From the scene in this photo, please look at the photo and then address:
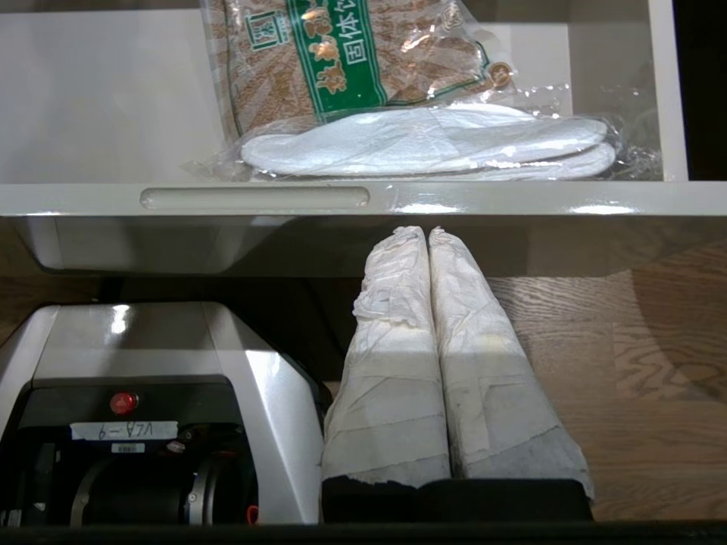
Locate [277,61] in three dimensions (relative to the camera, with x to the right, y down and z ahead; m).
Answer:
(-0.074, -0.182, 0.425)

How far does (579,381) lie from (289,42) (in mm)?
681

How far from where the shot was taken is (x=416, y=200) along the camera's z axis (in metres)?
0.258

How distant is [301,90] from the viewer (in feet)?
1.430

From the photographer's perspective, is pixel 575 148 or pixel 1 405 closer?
pixel 575 148

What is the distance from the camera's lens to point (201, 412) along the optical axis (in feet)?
1.953

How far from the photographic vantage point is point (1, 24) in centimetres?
53.2

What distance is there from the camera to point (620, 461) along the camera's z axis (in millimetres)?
766

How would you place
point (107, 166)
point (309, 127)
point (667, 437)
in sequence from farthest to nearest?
point (667, 437) → point (107, 166) → point (309, 127)

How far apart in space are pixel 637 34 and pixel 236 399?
1.768ft

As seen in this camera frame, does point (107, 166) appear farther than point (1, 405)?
No

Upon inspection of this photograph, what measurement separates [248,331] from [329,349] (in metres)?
0.252

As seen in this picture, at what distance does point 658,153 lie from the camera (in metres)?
0.313

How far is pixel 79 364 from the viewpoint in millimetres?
617

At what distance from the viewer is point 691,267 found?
0.814 metres

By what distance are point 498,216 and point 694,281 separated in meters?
0.744

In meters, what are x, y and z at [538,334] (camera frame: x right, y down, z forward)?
(0.297, 0.107, 0.814)

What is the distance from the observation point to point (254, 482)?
0.591 m

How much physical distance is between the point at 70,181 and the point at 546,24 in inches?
19.97

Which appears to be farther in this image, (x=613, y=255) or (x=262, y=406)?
(x=262, y=406)

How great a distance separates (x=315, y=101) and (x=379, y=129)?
0.102 metres

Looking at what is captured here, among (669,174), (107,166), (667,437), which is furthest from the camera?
(667,437)

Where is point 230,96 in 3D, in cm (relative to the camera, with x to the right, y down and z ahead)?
(-12.1, -16.0, 45.0)
